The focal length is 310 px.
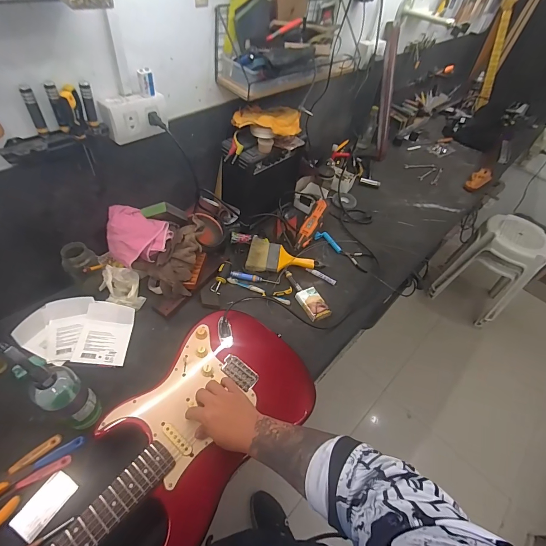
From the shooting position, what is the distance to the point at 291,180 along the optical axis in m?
1.00

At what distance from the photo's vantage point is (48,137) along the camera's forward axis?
548mm

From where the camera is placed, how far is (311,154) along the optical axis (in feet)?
4.11

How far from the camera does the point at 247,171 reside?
801mm

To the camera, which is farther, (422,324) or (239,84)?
(422,324)

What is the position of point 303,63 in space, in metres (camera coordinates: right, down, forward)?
(0.072, -0.495, 0.745)

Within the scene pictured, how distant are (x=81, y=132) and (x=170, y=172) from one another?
0.26 metres

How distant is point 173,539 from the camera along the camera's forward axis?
46.3 cm

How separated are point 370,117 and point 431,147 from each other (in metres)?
0.36

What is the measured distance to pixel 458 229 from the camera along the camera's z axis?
1.83 meters

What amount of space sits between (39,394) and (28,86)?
506 millimetres

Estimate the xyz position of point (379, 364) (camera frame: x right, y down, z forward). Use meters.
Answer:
(0.515, 0.445, 1.518)

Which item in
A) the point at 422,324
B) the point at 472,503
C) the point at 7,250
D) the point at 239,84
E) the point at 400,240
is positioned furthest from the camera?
the point at 422,324

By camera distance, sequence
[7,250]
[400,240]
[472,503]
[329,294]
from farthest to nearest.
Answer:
[472,503]
[400,240]
[329,294]
[7,250]

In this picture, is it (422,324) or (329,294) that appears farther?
(422,324)

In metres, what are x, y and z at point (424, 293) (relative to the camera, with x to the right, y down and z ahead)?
(0.951, 0.131, 1.985)

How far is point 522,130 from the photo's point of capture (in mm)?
1744

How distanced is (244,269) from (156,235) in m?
0.26

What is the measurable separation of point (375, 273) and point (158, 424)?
0.70 metres

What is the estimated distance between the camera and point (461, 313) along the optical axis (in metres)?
1.86

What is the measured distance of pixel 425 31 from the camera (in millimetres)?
1355

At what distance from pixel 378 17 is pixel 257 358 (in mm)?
1150
